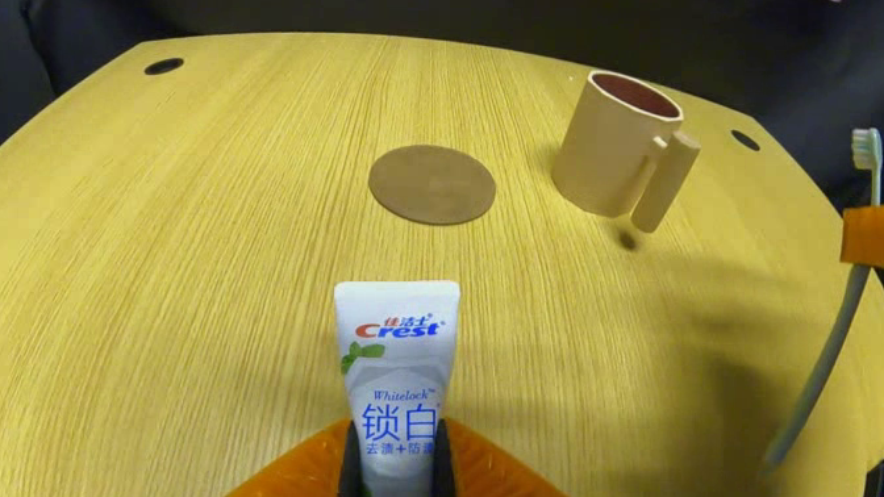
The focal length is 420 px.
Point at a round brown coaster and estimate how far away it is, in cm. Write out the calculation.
Position in the image: (428, 182)
Edges: (370, 172), (494, 197)
Size in the image = √((494 − 370)² + (197 − 172)²) = 126 px
Actual size ≈ 8.9 cm
Depth = focal length × actual size ÷ size in the image = 420 × 8.9 ÷ 126 = 29.7 cm
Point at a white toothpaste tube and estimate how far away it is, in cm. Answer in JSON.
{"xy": [399, 324], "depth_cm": 13.0}
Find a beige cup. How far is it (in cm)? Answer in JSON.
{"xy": [626, 155], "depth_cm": 23.6}
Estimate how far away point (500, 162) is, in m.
0.319
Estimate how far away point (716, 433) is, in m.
0.172
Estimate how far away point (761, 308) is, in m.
0.237
